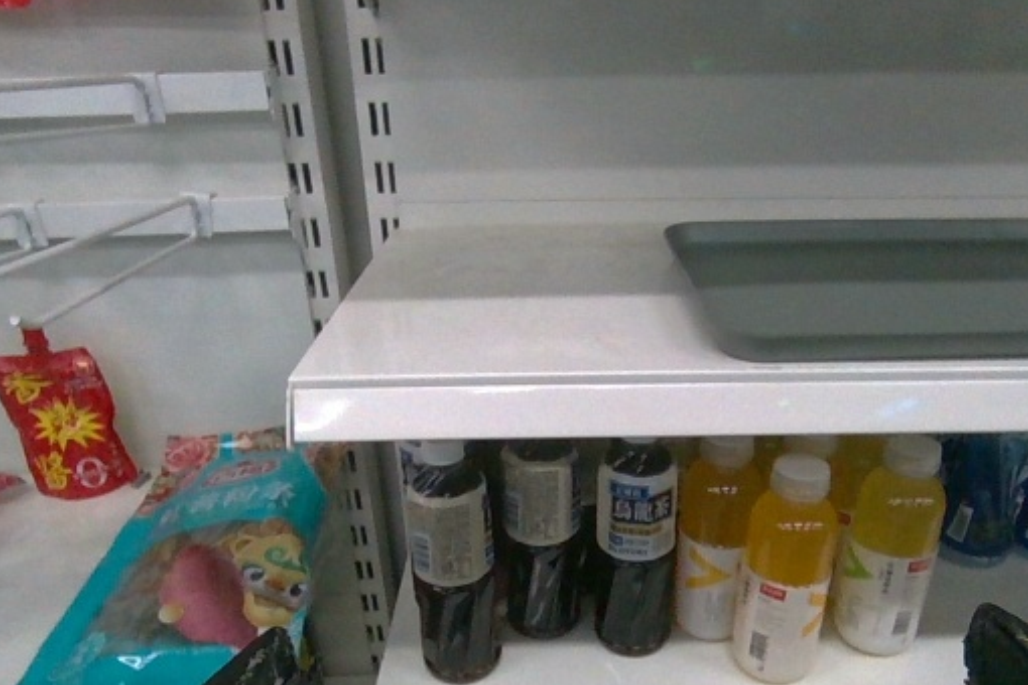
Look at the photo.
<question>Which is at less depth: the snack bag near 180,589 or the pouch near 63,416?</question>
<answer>the snack bag</answer>
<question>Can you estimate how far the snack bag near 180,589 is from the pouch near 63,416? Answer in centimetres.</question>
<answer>about 28.9 cm</answer>
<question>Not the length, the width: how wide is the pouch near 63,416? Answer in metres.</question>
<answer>about 0.094 m</answer>
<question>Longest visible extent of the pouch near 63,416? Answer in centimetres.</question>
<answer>about 17.4 cm</answer>
